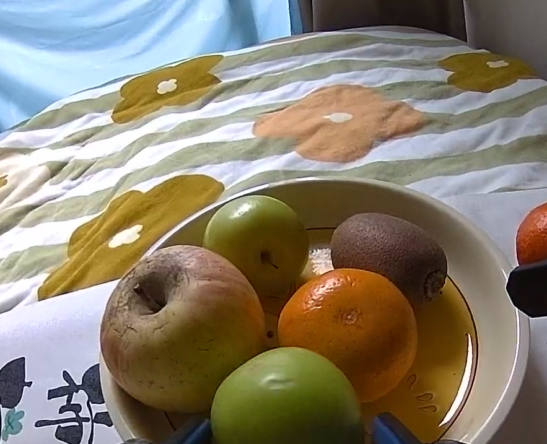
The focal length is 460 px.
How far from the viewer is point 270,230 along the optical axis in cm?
23.0

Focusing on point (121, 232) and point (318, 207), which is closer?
point (318, 207)

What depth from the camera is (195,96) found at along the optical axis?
3.252ft

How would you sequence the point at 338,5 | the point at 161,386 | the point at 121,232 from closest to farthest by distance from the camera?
the point at 161,386 → the point at 121,232 → the point at 338,5

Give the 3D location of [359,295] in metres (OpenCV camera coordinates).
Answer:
(0.035, 0.029, 0.182)

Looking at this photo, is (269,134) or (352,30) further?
(352,30)

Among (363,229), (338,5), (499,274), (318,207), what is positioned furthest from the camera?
(338,5)

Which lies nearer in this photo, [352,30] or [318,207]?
[318,207]

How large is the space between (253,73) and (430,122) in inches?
17.08

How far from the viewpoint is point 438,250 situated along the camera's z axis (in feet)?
0.72

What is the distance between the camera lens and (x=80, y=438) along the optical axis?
20.6 cm

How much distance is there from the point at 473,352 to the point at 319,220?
12.4 cm

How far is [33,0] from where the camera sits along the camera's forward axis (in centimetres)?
120.8

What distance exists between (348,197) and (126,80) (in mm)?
1037

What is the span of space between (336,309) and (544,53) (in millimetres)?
1169

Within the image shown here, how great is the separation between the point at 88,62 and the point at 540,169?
4.352ft

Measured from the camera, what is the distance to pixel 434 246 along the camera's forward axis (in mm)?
218

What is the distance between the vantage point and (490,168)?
632mm

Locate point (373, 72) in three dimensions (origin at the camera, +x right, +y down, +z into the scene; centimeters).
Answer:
(20.9, -33.0, 94.6)

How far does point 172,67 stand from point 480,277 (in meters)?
1.08

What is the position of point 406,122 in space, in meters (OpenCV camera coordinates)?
(0.227, -0.181, 0.773)

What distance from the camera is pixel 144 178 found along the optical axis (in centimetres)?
75.0

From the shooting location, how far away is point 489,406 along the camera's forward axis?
0.505 ft
